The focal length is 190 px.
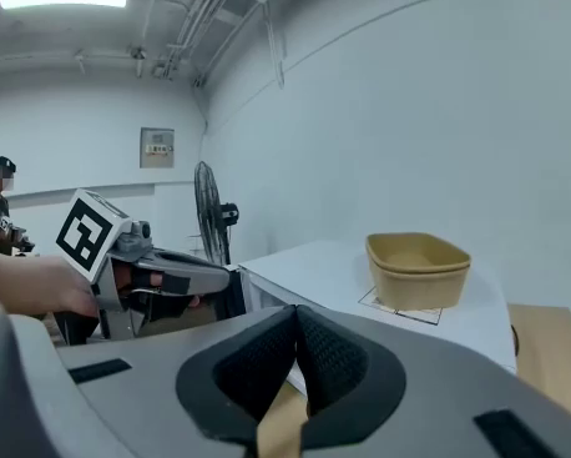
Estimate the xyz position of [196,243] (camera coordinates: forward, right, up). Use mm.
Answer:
(2679, -1317, -230)

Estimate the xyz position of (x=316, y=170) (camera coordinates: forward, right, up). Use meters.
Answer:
(1.147, 0.192, 0.371)

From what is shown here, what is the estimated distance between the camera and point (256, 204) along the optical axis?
5.681 ft

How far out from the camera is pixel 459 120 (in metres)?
0.51

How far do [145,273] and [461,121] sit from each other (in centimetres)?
102.8

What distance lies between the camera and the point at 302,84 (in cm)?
110.5

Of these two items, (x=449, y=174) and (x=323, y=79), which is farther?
(x=323, y=79)

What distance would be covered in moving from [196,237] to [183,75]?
2503 mm

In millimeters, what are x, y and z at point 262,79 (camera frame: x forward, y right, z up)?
(1428, -231, 1355)

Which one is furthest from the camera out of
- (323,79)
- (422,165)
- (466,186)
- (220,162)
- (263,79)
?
(220,162)

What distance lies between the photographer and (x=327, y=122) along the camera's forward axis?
1019 millimetres

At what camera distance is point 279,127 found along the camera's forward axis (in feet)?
4.42

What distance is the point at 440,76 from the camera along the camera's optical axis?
1.667 ft

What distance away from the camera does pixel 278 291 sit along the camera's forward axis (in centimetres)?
29.9

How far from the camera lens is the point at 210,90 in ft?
7.74

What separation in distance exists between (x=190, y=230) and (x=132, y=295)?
9.214ft

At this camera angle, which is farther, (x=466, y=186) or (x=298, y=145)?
(x=298, y=145)

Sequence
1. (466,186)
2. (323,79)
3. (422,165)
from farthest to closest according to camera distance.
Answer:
(323,79), (422,165), (466,186)

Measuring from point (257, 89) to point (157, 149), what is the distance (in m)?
1.74

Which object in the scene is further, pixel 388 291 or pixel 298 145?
pixel 298 145

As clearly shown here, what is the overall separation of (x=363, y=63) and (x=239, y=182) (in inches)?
59.83

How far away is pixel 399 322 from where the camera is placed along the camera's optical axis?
16.5cm

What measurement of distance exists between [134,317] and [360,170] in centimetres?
101.7
